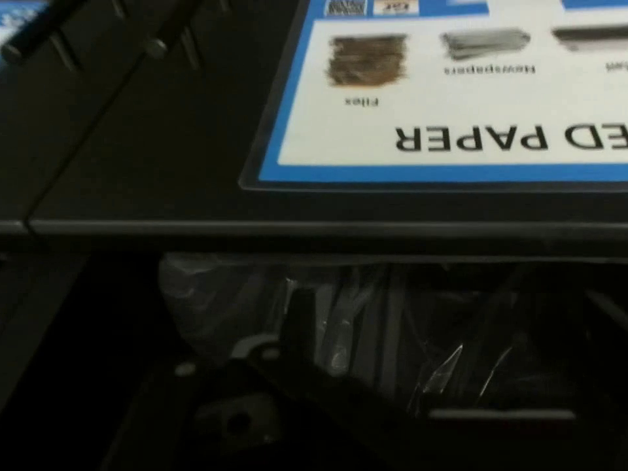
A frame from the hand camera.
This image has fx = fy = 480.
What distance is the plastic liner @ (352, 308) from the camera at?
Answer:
22.9 in.
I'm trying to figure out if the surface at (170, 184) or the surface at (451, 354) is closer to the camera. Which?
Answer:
The surface at (170, 184).
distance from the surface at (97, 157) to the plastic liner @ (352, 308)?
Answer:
15.5 in.
